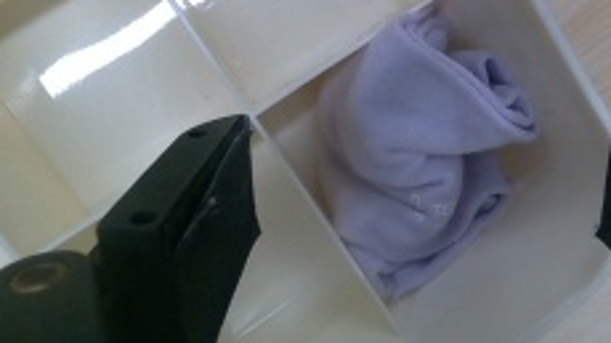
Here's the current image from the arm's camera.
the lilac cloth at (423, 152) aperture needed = 5.9 cm
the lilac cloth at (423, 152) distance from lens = 13.9 cm
